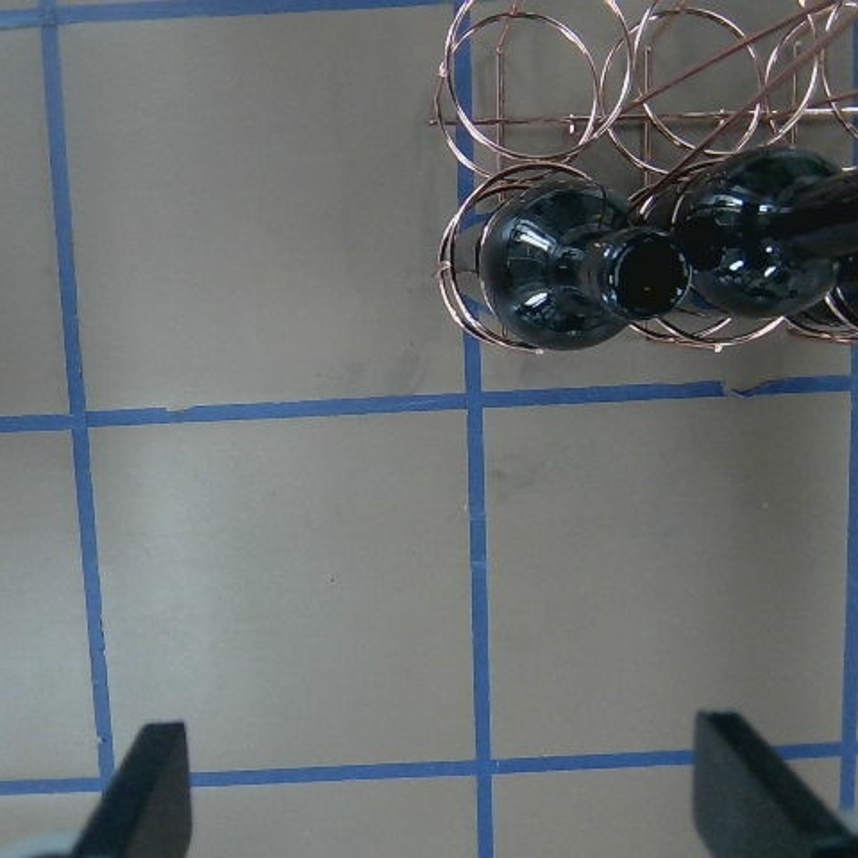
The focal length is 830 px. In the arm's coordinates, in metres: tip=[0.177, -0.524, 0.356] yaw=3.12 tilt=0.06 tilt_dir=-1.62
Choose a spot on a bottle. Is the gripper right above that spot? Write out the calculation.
Bottle: pixel (571, 269)
Where the gripper would land: (394, 490)
Error right in the image: about 0.066 m
Error up in the image: about 0.109 m
Image right, in the arm's axes = (cos(yaw), sin(yaw)) = (cos(3.12), sin(3.12)) = (-1.000, 0.022)
Image up, in the arm's axes = (-sin(yaw), cos(yaw)) = (-0.022, -1.000)
Move = error right * image right + error up * image up = 0.066 * (-1.000, 0.022) + 0.109 * (-0.022, -1.000) = (-0.068, -0.108) m
Target = tip + move = (0.177, -0.524) + (-0.068, -0.108) = (0.109, -0.632) m
Distance to move = sqrt((-0.068)^2 + (-0.108)^2) = 0.128 m
Lined up (within 0.02 m)? 0.128 >= 0.02, so no
